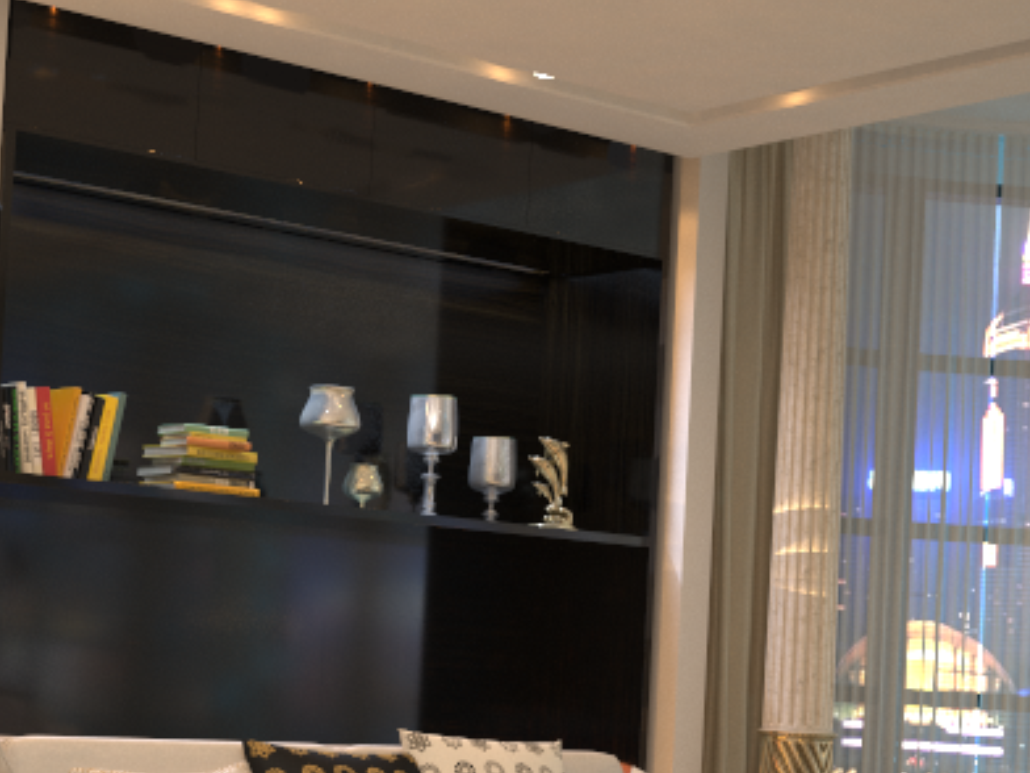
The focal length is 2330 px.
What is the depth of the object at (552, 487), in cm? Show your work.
Opposite edges: (547, 436), (554, 527)
Physical size ≈ 29.3 cm
Apparent size = √((554 − 547)² + (527 − 436)²) = 91 px
Depth = focal length × physical size / apparent size = 2330 × 29.3 / 91 = 750.2 cm
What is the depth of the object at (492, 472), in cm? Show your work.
Opposite edges: (496, 435), (488, 520)
Physical size ≈ 28.0 cm
Apparent size = √((496 − 488)² + (520 − 435)²) = 85 px
Depth = focal length × physical size / apparent size = 2330 × 28.0 / 85 = 767.5 cm
